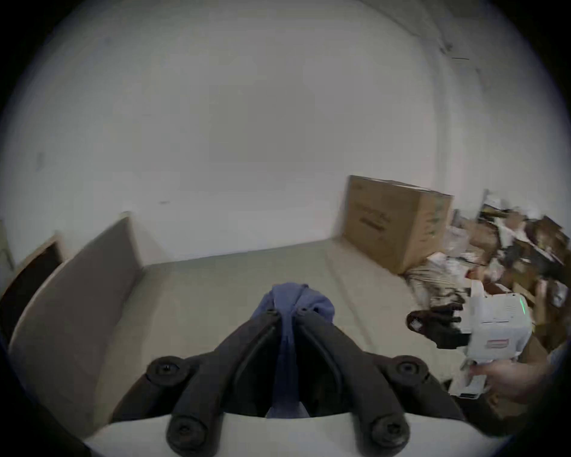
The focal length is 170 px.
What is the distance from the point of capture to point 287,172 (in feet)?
3.436

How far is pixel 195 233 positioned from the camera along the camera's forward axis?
0.970 metres

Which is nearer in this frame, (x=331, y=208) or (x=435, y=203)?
(x=435, y=203)

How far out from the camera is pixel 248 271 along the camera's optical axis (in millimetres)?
933

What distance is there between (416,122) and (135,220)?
258.1cm

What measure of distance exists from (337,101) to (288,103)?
0.379 meters

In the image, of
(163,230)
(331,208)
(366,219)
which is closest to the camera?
(163,230)

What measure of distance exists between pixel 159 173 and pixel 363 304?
1.271 metres

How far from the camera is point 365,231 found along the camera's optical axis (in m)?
1.091

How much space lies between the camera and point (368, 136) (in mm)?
1134

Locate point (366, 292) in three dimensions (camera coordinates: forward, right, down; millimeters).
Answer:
(754, 407, 321)

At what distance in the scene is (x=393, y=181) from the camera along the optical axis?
1377mm

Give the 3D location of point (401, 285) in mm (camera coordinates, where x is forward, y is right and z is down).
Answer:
(781, 651, 316)

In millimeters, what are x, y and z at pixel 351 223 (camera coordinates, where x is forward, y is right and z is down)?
(1235, 496, -37)

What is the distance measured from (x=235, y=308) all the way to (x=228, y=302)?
0.057 m

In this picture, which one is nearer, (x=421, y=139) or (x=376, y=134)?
(x=376, y=134)

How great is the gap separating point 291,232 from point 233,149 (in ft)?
2.194

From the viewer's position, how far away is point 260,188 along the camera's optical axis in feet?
3.362

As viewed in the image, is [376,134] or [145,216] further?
[376,134]

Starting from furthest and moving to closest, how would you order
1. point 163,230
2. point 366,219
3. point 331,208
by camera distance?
point 331,208 → point 366,219 → point 163,230

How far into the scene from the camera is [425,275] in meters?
0.699

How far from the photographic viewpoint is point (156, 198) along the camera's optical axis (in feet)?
2.677

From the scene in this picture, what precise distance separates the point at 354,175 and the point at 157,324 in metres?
1.525
